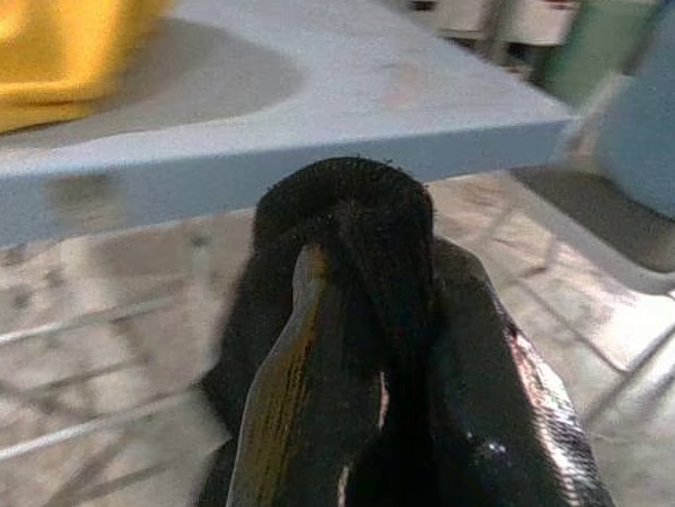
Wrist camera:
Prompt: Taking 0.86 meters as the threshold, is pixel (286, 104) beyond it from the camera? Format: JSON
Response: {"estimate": false}

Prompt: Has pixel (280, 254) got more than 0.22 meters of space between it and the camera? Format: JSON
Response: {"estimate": false}

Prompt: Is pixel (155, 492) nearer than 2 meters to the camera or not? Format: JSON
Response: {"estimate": true}

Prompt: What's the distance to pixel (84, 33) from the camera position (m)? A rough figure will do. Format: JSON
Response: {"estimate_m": 0.32}

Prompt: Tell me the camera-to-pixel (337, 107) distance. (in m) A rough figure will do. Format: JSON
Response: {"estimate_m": 0.41}

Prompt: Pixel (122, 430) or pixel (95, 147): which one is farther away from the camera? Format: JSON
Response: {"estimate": "pixel (122, 430)"}

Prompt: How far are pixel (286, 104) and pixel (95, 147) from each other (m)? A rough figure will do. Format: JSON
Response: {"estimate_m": 0.14}

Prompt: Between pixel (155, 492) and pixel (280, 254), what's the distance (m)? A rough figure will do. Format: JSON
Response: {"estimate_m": 0.98}

